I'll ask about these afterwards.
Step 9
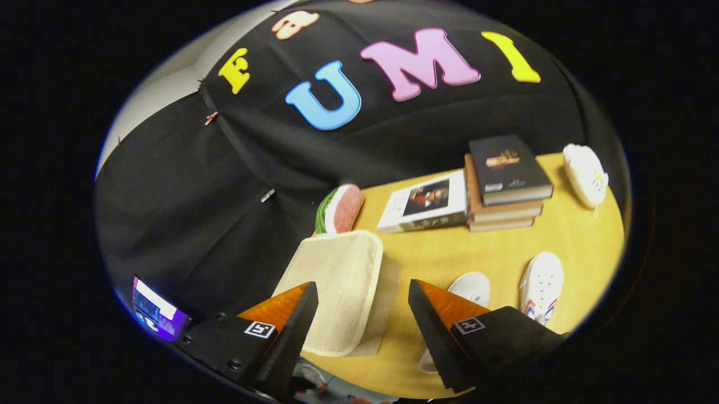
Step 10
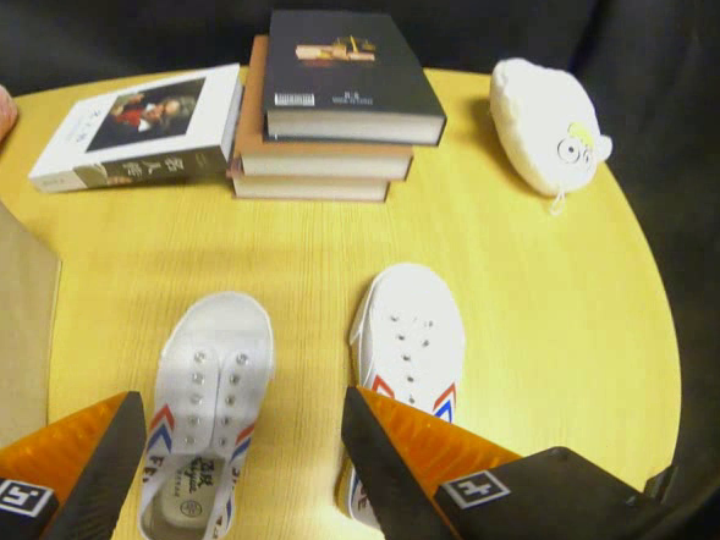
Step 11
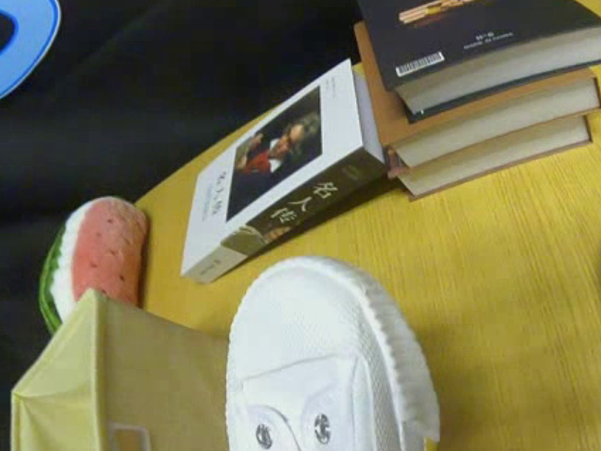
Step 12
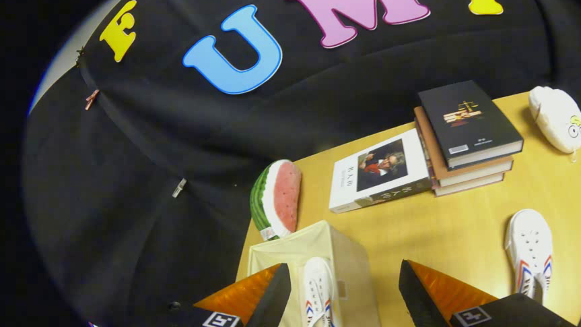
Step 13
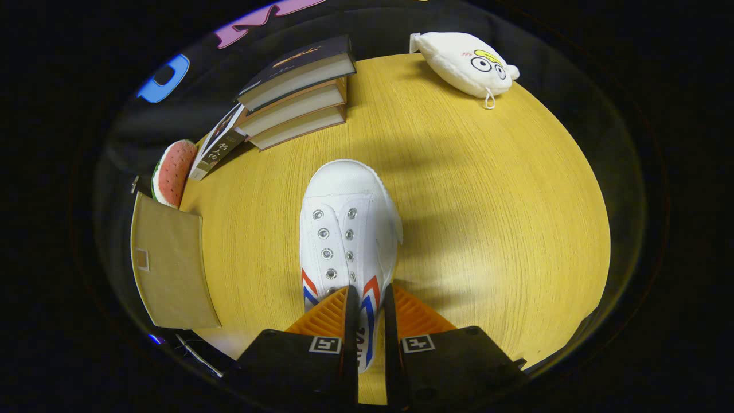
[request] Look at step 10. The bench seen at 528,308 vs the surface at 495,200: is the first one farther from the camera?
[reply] No
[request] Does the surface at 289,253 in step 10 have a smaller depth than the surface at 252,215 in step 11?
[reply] Yes
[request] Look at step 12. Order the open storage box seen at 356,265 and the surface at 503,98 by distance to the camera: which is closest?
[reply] The open storage box seen at 356,265
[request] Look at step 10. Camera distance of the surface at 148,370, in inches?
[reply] 12.5 inches
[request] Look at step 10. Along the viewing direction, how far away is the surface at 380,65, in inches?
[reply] 15.6 inches
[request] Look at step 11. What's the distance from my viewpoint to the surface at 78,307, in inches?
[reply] 13.4 inches
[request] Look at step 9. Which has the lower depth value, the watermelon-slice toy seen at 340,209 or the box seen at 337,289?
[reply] The box
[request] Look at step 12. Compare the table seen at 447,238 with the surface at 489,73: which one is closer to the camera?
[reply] The table seen at 447,238
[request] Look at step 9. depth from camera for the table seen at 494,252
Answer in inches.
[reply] 13.4 inches
